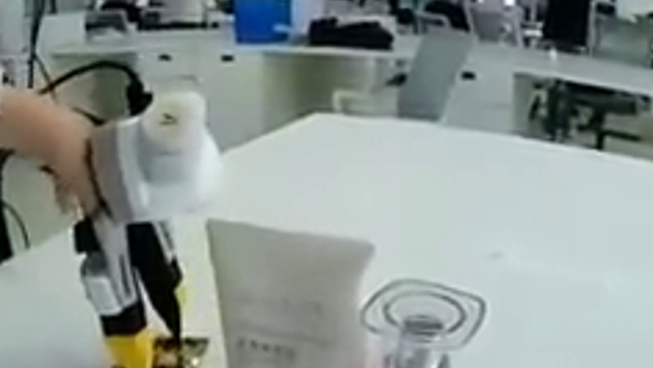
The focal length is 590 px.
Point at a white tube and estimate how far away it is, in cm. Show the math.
Pixel: (289, 286)
Endpoints: (222, 320), (360, 333)
Apparent size = sqrt((360 - 222)^2 + (333 - 320)^2) = 139 px
Physical size ≈ 5.2 cm
Depth = focal length * physical size / apparent size = 590 * 5.2 / 139 = 22.1 cm
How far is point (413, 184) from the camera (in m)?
0.815
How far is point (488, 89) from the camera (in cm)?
210.3
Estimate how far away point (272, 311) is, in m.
0.207
